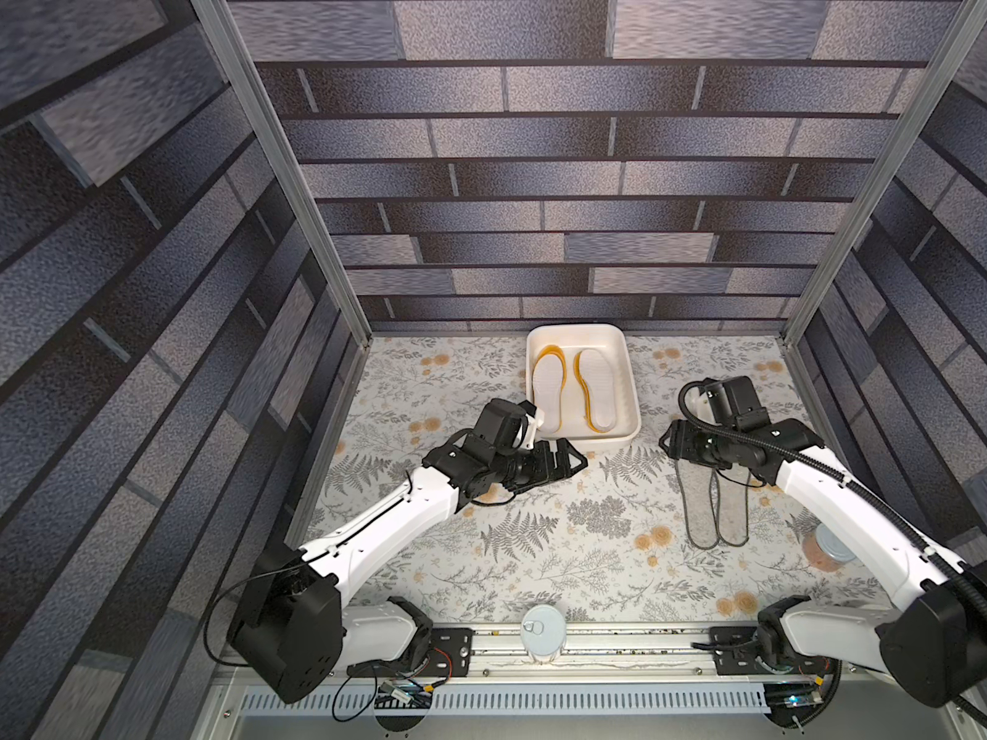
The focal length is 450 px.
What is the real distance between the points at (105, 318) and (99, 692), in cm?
45.8
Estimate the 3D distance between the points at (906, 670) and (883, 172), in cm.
88.6
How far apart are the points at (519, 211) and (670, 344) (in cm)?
52.9
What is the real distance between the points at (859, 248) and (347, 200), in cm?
113.9
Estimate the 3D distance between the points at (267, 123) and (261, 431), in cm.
56.9
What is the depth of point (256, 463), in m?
0.831
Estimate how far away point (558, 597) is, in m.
0.815
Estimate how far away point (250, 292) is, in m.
0.808
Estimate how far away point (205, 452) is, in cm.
71.2
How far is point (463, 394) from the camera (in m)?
1.112
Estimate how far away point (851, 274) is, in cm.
103.2
